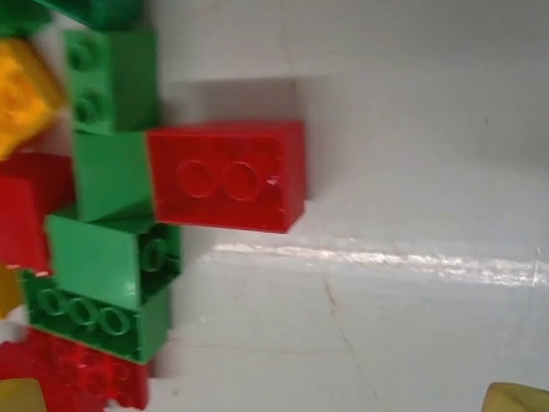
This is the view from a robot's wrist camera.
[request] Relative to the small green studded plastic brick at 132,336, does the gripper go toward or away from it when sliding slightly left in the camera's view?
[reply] Toward
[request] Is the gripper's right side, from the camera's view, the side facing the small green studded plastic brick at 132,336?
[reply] No
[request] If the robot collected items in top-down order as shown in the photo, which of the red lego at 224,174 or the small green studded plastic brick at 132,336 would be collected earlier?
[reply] The red lego
